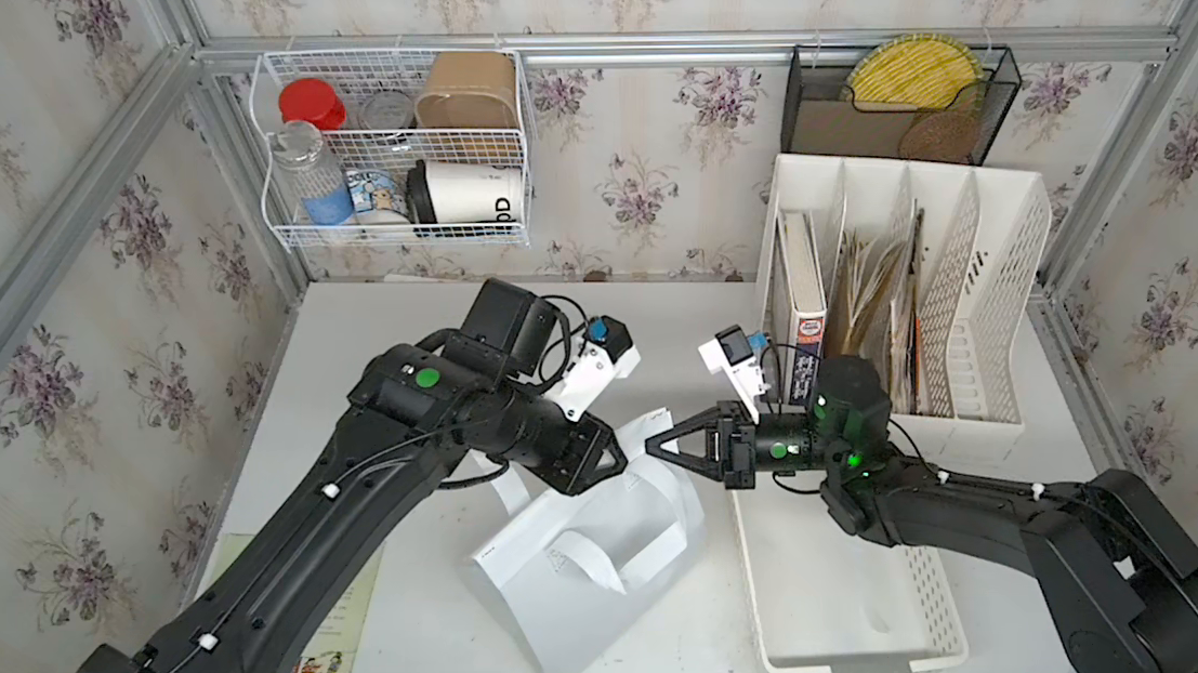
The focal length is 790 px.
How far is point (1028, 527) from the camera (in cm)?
51.3
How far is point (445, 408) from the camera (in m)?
0.500
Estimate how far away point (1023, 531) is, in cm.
51.1
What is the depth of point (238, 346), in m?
1.103
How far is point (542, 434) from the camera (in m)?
0.628
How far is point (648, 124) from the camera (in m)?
1.077
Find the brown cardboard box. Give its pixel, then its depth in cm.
(469, 89), 88.9 cm
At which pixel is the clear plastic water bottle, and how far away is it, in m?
(315, 185), 0.927 m
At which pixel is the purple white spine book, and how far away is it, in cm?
(801, 258), 90.8 cm
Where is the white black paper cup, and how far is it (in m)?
(460, 192), 0.941 m
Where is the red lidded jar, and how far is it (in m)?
(302, 101), 0.928 m
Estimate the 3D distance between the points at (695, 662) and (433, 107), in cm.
68.8
